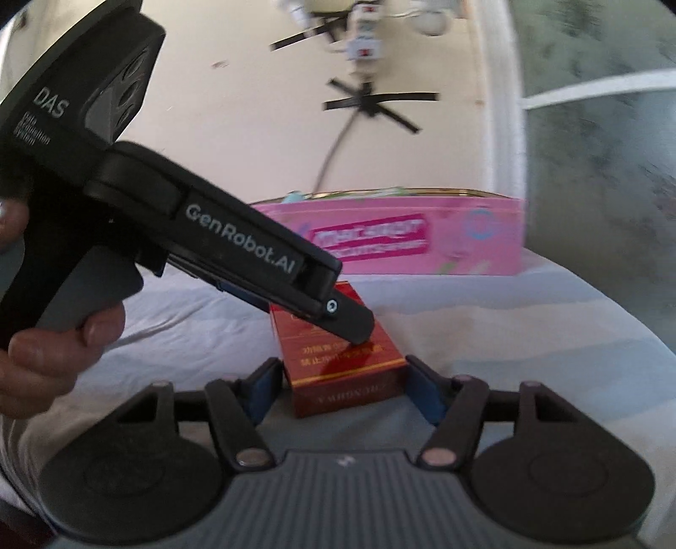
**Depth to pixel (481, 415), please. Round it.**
0.07 m.

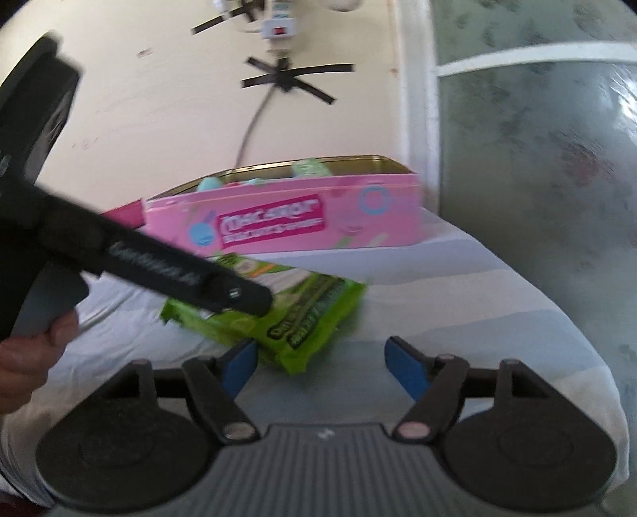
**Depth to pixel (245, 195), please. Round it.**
0.27 m.

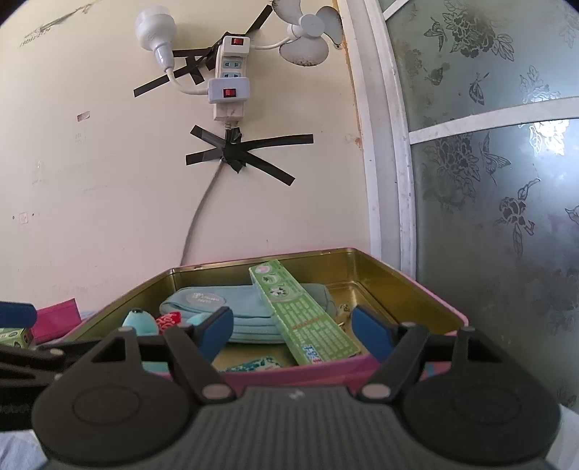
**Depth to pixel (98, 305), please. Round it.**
0.43 m.

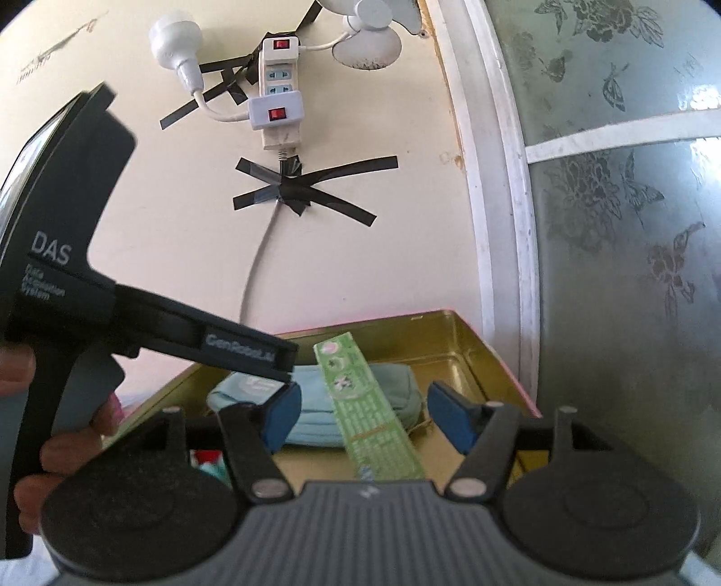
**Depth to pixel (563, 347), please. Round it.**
0.40 m.

